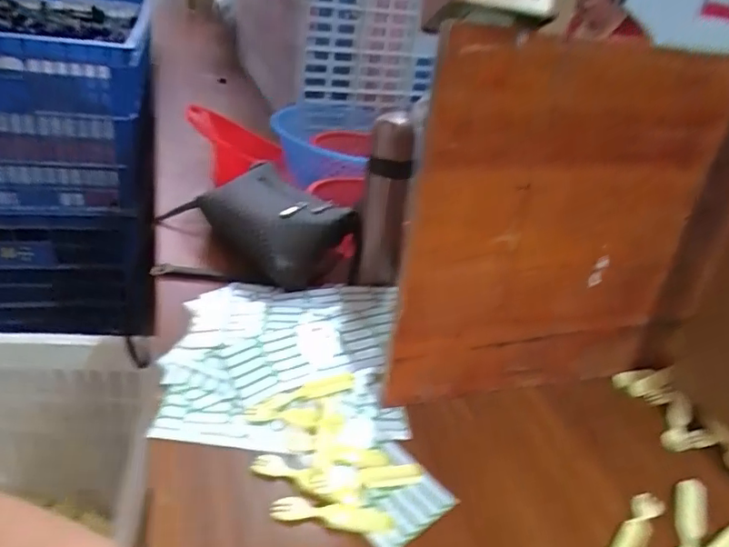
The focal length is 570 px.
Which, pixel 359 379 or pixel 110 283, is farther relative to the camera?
pixel 110 283

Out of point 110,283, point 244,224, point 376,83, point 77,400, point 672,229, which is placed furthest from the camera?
point 110,283

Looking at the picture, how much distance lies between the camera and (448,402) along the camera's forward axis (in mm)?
640

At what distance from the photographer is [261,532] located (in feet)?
1.584

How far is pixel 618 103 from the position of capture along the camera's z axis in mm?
517

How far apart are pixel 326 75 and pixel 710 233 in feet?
2.957

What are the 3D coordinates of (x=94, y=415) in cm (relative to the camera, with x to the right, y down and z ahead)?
(-48.2, 25.5, 101.1)

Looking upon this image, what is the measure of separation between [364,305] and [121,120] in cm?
99.6

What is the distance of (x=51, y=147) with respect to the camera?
1413 mm

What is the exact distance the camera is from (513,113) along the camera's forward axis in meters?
0.488

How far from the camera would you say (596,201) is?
22.98 inches

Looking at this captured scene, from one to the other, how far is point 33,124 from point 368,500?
1.306 m

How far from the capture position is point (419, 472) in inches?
21.64

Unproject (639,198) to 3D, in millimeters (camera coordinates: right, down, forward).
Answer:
(290, -79, 596)

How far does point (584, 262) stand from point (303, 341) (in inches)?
13.05

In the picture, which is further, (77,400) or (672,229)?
(77,400)

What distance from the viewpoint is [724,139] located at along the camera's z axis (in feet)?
1.951

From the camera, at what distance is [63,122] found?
4.534 ft

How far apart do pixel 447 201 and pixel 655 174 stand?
0.786 feet

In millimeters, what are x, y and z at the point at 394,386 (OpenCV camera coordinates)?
(33, 124, 620)

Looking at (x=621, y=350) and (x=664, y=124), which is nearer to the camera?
(x=664, y=124)

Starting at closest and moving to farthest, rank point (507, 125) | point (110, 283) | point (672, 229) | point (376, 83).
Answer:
1. point (507, 125)
2. point (672, 229)
3. point (376, 83)
4. point (110, 283)

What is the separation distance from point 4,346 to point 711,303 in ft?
3.540
